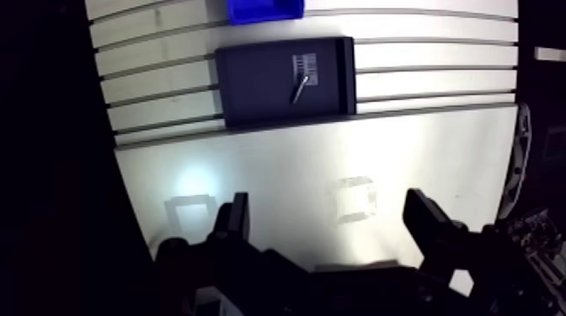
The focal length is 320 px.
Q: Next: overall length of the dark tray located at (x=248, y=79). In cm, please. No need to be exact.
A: 21
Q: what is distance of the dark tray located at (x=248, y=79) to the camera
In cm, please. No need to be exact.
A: 49
